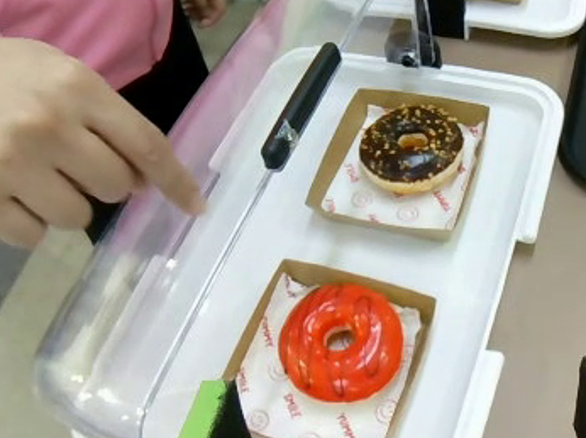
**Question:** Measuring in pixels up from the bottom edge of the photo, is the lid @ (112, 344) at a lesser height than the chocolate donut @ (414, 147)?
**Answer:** Yes

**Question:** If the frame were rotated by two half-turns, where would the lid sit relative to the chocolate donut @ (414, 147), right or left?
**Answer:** Left

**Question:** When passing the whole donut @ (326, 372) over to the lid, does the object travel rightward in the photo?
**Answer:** No

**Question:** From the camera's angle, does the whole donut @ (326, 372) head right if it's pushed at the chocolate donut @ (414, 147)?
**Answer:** Yes

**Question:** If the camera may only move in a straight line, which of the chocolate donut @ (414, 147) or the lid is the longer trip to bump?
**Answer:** The chocolate donut

